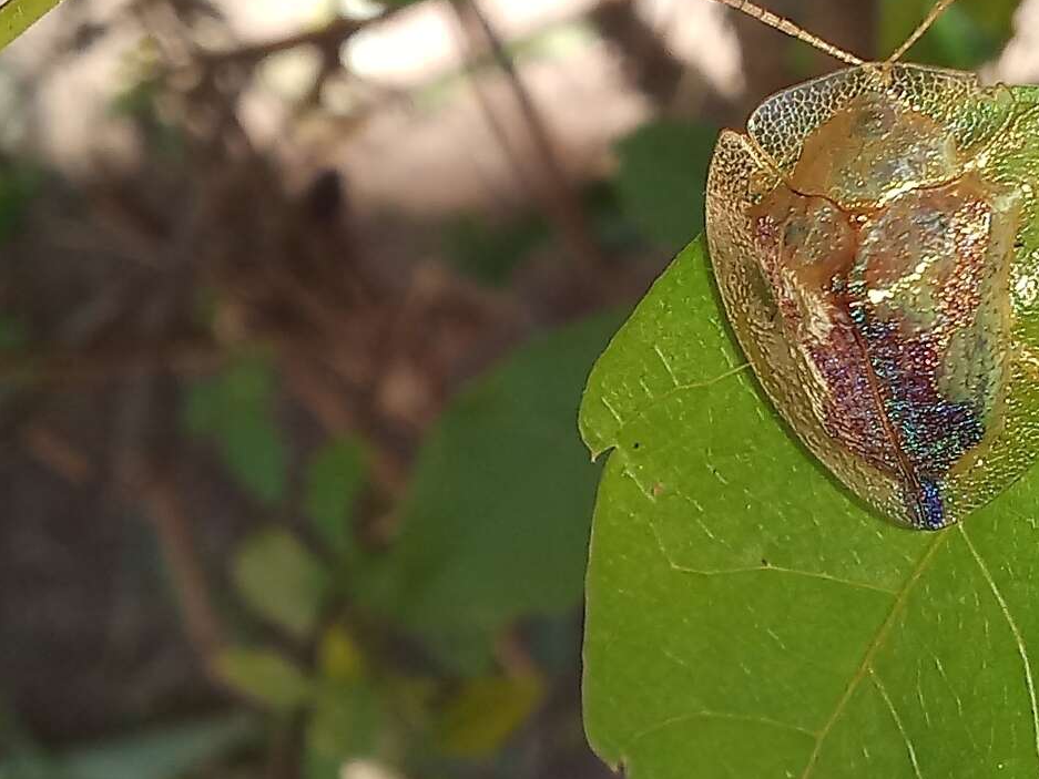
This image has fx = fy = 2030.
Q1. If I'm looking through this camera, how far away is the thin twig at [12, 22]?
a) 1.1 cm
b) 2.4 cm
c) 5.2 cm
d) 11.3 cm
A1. c)

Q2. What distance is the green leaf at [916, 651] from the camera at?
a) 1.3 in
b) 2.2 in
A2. b)

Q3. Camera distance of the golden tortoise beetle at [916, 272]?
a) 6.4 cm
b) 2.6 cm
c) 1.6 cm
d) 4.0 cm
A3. a)

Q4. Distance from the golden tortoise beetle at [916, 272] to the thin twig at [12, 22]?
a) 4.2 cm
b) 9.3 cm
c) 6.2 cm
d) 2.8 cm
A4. d)

